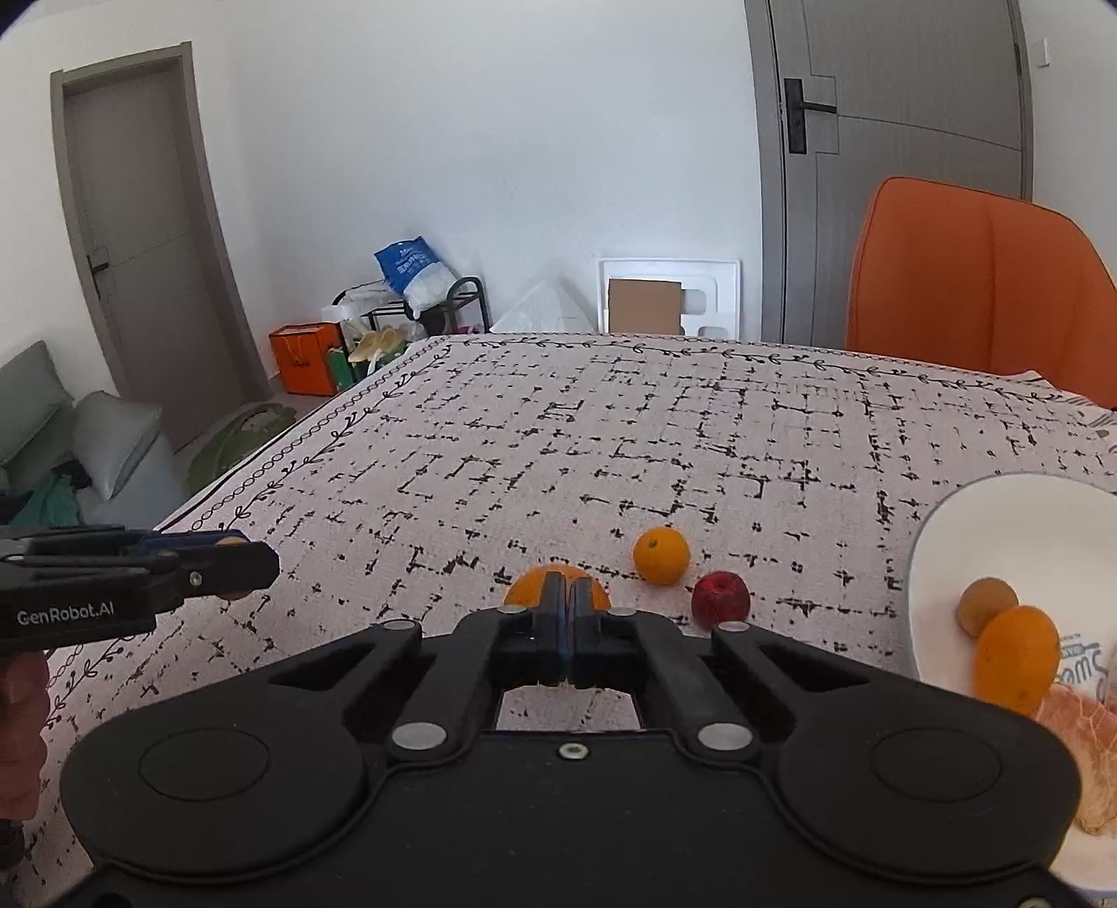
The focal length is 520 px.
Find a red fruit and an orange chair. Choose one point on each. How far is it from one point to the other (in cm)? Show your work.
Red fruit: at (721, 599), depth ~ 18.9 cm
Orange chair: at (978, 280), depth ~ 50.8 cm
Difference in the image plane ~ 56.7 cm
Depth difference = 50.8 - 18.9 = 31.9 cm
Total distance = sqrt(difference in the image plane**2 + depth difference**2) = sqrt(56.7**2 + 31.9**2) = 65.1 cm
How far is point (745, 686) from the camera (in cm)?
7.3
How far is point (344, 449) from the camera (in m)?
0.361
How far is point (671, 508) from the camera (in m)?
0.258
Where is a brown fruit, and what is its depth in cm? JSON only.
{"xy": [986, 606], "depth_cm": 14.7}
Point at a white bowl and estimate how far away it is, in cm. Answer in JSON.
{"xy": [936, 559], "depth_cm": 16.6}
